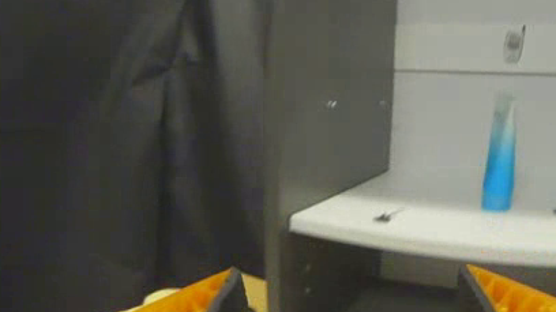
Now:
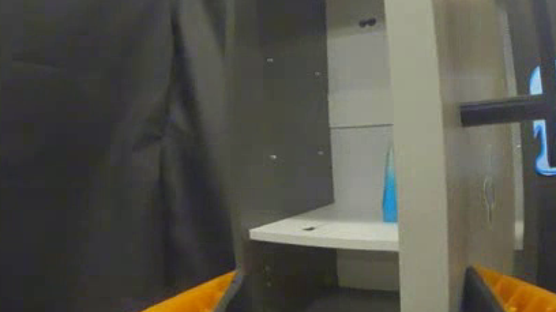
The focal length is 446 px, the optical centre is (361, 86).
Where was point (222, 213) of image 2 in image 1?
[235, 169]
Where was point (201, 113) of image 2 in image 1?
[218, 46]
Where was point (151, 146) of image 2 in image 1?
[156, 82]
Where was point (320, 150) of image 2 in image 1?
[383, 98]
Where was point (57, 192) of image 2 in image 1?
[38, 133]
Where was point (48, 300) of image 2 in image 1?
[19, 262]
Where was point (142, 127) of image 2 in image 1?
[147, 59]
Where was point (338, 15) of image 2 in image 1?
out of view
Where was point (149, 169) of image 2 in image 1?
[151, 109]
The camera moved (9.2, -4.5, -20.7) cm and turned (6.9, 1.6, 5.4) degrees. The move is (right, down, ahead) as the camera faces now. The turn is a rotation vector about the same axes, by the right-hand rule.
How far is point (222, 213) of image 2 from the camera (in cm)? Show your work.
Same point in image 1: (235, 169)
Lens distortion: too large to triangulate
Depth by eye: about 121.3 cm
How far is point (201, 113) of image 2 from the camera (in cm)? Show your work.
Same point in image 1: (218, 46)
Lens distortion: too large to triangulate
Depth by eye: about 132.7 cm
